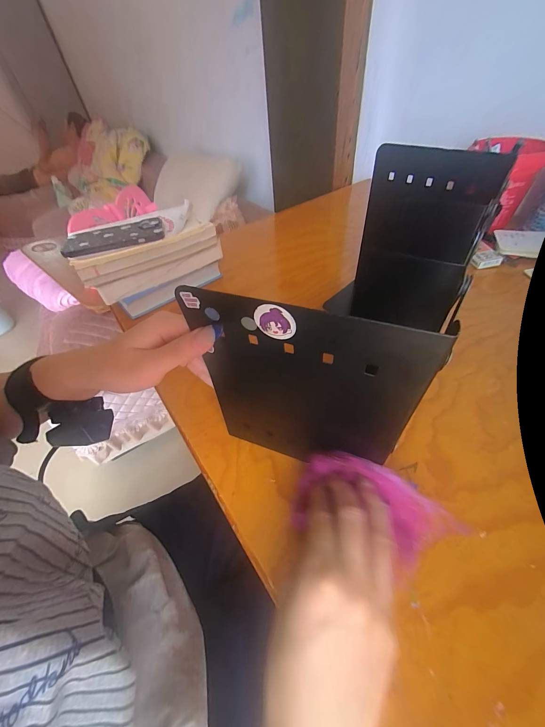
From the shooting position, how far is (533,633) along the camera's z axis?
18.7cm

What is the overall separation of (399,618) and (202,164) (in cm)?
166.6

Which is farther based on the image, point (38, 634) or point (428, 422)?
point (428, 422)

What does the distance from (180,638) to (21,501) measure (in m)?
0.23

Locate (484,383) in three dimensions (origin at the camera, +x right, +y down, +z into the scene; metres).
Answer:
(0.247, 0.023, 0.323)

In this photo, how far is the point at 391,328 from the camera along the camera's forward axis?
124 millimetres

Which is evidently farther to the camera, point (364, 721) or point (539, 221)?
point (539, 221)

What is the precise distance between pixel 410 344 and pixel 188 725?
1.280ft

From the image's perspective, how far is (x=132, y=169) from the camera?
170.1cm

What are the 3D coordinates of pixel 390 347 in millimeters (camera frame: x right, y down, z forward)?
(57, -8, 133)

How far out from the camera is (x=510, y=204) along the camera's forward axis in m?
0.51

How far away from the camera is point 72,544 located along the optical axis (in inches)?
9.72

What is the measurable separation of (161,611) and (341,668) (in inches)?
9.74

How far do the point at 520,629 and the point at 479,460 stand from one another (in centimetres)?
12.1

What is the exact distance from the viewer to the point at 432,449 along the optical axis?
278 millimetres

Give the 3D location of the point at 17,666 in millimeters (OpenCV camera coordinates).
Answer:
(-124, 148, 136)

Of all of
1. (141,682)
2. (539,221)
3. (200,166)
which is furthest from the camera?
(200,166)

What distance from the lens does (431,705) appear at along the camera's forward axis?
0.17 m

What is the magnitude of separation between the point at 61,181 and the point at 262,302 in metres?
2.88

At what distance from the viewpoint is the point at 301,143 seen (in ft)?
3.35

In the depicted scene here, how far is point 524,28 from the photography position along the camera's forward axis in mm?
634

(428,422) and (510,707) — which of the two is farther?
(428,422)

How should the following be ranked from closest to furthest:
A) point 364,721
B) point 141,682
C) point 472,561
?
point 364,721 < point 472,561 < point 141,682
